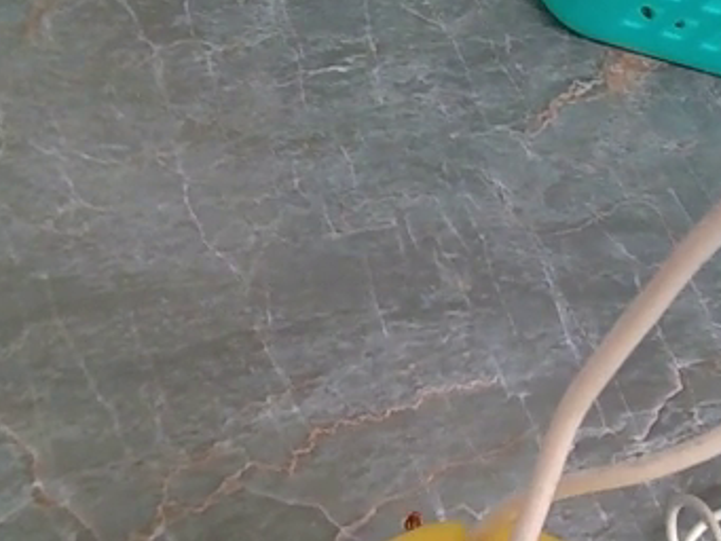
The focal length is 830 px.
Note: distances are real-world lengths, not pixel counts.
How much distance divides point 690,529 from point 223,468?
8.7 centimetres

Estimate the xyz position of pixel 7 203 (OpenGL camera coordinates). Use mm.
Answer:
(-54, 10, -136)

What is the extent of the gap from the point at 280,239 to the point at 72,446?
0.047 metres

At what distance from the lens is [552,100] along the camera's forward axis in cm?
17.9

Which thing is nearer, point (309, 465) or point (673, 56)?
point (309, 465)

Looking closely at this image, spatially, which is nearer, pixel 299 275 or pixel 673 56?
pixel 299 275

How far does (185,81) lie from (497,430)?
8.4 centimetres

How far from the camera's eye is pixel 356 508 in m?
0.135

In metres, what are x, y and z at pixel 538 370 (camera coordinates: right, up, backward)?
(0.034, -0.019, -0.154)

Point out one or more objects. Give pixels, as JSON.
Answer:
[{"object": "white cable", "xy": [686, 258]}]

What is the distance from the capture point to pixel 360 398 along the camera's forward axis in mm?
142

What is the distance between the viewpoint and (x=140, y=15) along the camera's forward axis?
6.14 inches

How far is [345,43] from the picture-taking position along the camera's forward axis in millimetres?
168

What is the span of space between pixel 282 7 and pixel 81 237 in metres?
0.062

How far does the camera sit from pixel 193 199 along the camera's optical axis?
0.479 feet

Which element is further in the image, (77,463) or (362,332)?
(362,332)

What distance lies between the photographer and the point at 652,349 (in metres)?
0.163

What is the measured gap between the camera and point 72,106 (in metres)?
0.146
